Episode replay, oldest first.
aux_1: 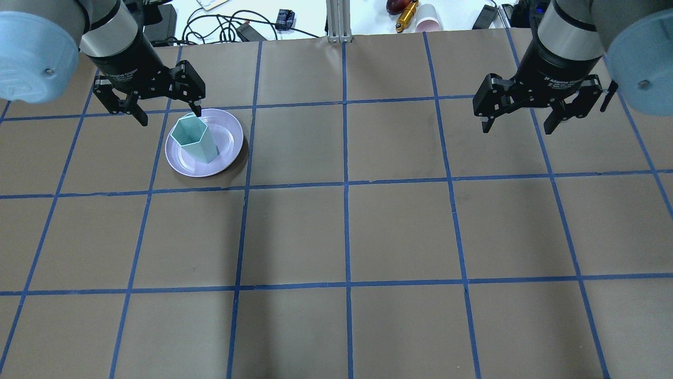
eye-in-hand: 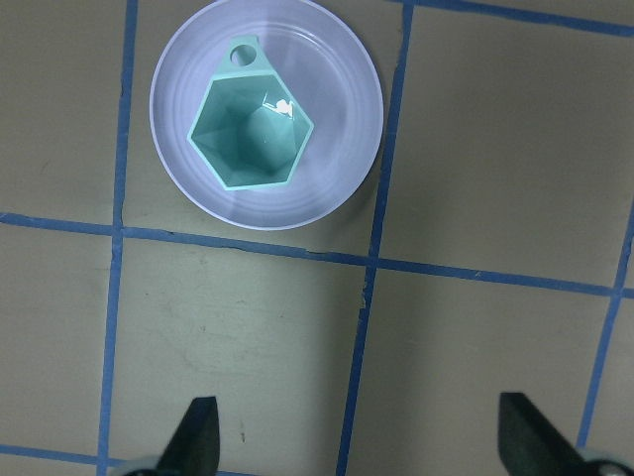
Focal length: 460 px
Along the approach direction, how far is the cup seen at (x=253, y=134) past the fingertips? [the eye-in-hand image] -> 27.0 cm
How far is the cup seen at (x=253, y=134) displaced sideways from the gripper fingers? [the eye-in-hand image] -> 7.5 cm left
